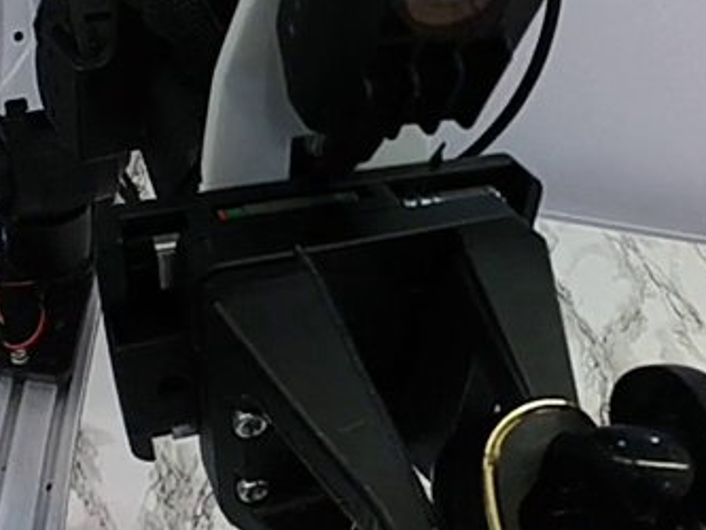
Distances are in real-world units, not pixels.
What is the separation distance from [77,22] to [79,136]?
3.9cm

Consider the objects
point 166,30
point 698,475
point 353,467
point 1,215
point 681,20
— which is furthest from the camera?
point 681,20

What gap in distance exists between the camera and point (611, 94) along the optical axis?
27.25 inches

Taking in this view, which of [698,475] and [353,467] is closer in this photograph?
[698,475]

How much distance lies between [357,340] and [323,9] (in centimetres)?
7.0

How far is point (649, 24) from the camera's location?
63.4cm

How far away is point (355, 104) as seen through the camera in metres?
0.11

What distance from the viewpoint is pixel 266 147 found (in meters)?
0.14

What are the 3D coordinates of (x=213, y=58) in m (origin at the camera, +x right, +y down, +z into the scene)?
(-0.038, -0.054, 0.188)

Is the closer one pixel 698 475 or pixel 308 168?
pixel 698 475

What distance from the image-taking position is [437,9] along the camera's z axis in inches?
3.83

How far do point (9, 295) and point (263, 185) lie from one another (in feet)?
1.19

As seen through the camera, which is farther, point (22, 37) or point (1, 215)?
point (1, 215)

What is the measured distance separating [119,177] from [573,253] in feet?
1.42

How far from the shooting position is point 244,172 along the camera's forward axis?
14.6cm

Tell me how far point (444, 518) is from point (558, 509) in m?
0.02

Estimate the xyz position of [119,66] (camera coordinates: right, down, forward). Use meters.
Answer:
(-0.079, -0.064, 0.230)

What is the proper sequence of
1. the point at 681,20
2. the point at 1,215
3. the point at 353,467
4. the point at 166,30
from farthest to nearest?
1. the point at 681,20
2. the point at 1,215
3. the point at 166,30
4. the point at 353,467

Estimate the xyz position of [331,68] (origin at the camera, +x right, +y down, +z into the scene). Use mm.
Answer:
(-3, -29, 106)

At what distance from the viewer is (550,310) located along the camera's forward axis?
134mm

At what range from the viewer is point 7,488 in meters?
0.38

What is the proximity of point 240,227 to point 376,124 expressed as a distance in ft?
0.11

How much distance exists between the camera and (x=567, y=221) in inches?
28.11
